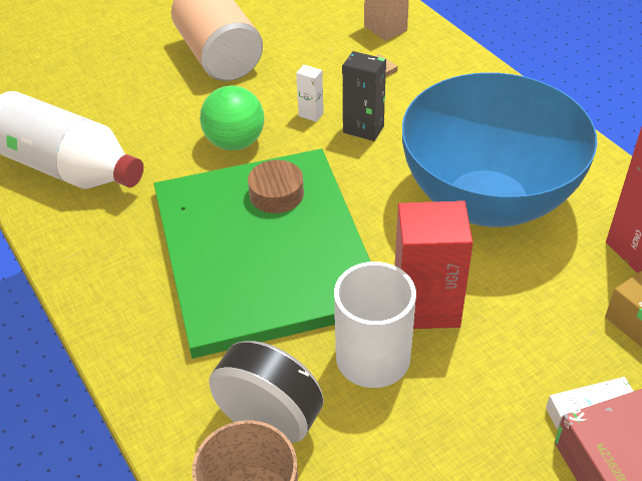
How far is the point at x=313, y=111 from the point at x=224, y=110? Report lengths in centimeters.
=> 11.2
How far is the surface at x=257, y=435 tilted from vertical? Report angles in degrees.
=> 1
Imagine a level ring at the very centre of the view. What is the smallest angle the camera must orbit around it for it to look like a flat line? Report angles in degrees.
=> 47
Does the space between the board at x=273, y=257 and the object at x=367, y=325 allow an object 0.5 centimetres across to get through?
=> yep
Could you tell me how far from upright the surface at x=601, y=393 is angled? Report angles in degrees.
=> 90
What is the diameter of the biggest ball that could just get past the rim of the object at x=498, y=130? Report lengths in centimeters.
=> 17.3
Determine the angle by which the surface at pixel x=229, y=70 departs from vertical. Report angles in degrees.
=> 0
